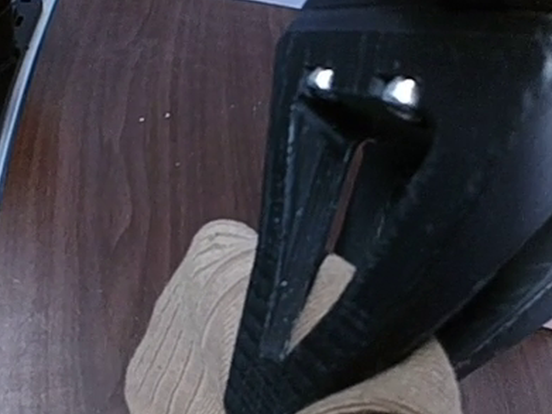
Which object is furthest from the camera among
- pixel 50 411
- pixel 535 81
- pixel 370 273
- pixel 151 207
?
pixel 151 207

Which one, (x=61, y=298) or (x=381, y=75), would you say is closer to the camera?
(x=381, y=75)

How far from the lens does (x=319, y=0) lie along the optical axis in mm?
88

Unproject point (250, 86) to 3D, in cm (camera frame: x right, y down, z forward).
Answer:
(-2.4, -11.1, 43.4)

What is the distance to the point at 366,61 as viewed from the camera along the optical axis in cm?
6.9

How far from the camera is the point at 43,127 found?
34.3 centimetres

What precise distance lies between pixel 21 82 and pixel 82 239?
0.160 metres

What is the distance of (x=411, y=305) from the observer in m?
0.059

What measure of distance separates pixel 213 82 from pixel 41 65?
0.158m

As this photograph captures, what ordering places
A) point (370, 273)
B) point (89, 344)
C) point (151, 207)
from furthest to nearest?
1. point (151, 207)
2. point (89, 344)
3. point (370, 273)

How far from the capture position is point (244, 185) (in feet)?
1.216

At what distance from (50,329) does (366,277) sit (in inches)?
10.30

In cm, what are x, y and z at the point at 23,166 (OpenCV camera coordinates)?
(-18.7, -3.0, 32.1)

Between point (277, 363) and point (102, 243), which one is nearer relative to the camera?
point (277, 363)

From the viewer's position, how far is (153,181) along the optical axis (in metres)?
0.348

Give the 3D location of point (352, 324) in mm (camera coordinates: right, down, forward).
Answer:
(11, 16, 65)

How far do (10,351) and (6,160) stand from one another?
5.67 inches

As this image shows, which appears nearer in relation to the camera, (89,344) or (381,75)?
(381,75)

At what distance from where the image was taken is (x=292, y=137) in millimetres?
84

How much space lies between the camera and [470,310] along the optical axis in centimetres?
7.2

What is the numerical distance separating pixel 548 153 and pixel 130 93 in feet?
1.262

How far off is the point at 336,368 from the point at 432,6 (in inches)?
2.08

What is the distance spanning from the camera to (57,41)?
396 mm
